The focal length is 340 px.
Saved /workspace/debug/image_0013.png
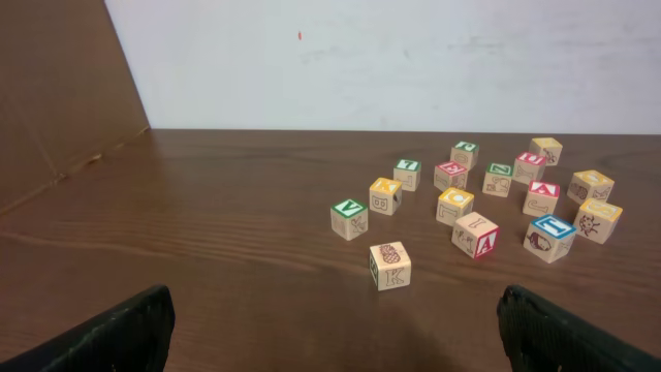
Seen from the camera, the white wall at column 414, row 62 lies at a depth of 0.549 m.
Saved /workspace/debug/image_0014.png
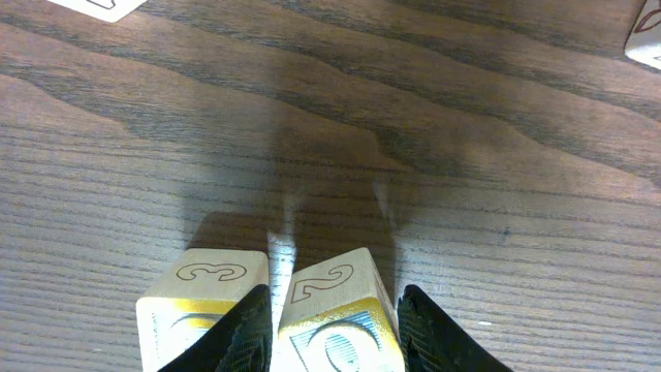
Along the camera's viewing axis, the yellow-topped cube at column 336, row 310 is 0.087 m out.
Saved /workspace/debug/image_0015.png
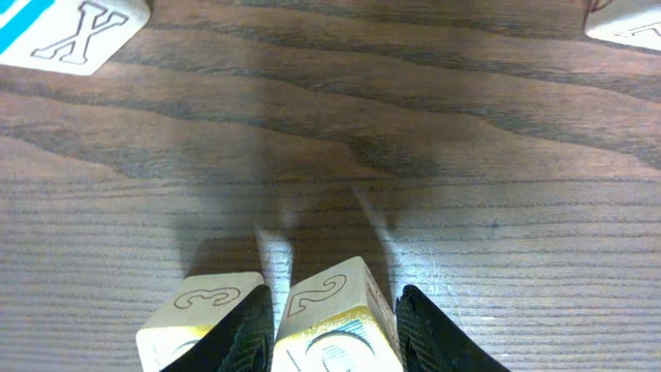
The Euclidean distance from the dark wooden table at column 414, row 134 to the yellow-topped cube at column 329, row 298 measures 0.056 m.
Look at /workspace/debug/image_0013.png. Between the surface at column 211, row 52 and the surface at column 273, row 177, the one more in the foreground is the surface at column 273, row 177.
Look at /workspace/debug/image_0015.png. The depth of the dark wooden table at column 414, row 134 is 0.107 m.
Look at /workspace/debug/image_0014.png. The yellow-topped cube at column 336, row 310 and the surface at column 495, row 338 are 0.073 m apart.
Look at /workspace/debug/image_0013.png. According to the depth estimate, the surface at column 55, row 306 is 0.313 m from the camera.
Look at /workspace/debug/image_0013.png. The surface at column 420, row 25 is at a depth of 0.518 m.
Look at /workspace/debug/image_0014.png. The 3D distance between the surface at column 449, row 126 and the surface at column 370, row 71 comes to 0.030 m.
